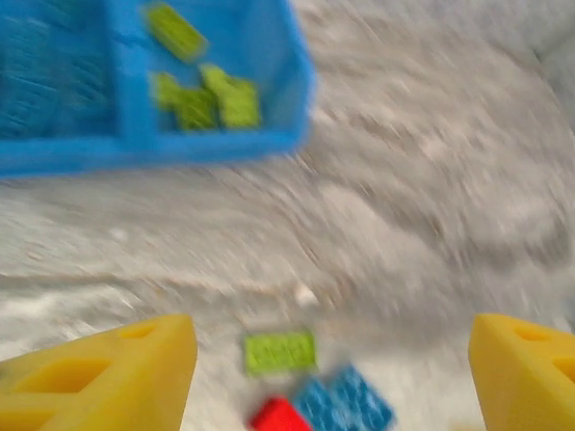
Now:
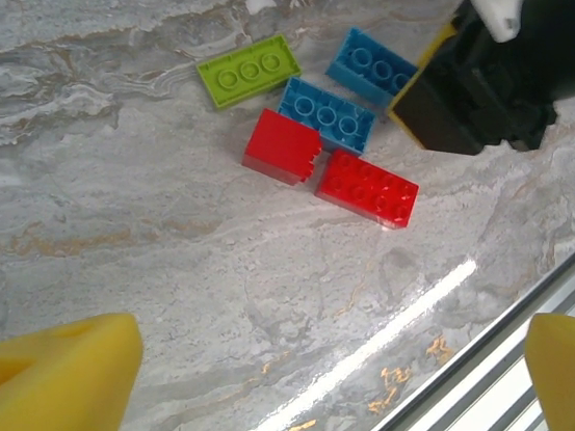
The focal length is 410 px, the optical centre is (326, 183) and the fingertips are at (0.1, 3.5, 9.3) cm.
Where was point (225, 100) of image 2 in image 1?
[254, 368]
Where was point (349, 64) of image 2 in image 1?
[352, 375]
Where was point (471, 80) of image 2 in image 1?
out of view
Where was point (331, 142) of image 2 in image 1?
out of view
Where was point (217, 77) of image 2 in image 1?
[255, 347]
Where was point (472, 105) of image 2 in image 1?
out of view
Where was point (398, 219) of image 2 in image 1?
out of view
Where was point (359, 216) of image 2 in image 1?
out of view
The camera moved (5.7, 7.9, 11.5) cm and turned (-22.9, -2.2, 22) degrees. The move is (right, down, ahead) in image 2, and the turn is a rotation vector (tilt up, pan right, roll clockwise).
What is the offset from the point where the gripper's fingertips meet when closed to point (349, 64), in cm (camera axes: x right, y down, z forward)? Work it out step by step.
Match in image 1: (352, 375)
Lens distortion: small
With the camera's turn undone = (352, 375) rotated by (22.9, 2.2, -22) degrees = (399, 179)
Parallax in y = 179 - 64 = 115 px
Pixels from centre = 179 - 183 = -4 px
Depth = (focal length * move down - pixels from centre * move ahead) / parallax = (410 * 7.9 - (-4) * 11.5) / 115 = (3239 - (-46)) / 115 = 3285 / 115 = 28.6 cm
Right of the camera = (x - centre x) * depth / focal length = (349 - 326) * 28.6 / 410 = 1.6 cm
Down from the camera = (y - centre y) * depth / focal length = (64 - 183) * 28.6 / 410 = -8.3 cm
Offset = (right, down, depth) - fingertips = (1.6, -8.3, 28.6) - (0.1, 3.5, 9.3) = (1.5, -11.8, 19.3) cm
If I closed now, would that point be between the fingertips? no
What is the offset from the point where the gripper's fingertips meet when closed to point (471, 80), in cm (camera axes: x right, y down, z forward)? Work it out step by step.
Match in image 1: out of view, so can't triangulate
Depth ~ 18.4 cm
Right of the camera = (x - centre x) * depth / focal length = (471 - 326) * 18.4 / 410 = 6.5 cm
Down from the camera = (y - centre y) * depth / focal length = (80 - 183) * 18.4 / 410 = -4.6 cm
Offset = (right, down, depth) - fingertips = (6.5, -4.6, 18.4) - (0.1, 3.5, 9.3) = (6.4, -8.1, 9.1) cm
If I closed now, would that point be between the fingertips? no
